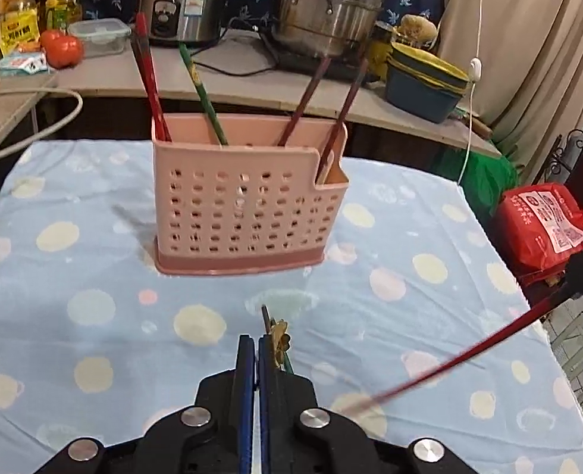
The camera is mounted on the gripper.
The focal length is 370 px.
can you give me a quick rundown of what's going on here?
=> a pink basket-like holder with a few dark red and green sticks poking out stands on a light blue polka dot cloth. behind it is a counter with metal pots and other kitchen-looking stuff, and a red bag is off to the right. black gripper parts show at the bottom, and a blurry reddish stick pokes in from the right.
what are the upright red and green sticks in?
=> in the pink holder
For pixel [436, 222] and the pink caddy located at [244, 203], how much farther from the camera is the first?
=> 21.7 cm, approximately.
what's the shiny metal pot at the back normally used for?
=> it's normally used for cooking food, like boiling or stewing.
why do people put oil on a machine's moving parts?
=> it cuts down friction so the parts move smoothly and wear out more slowly.
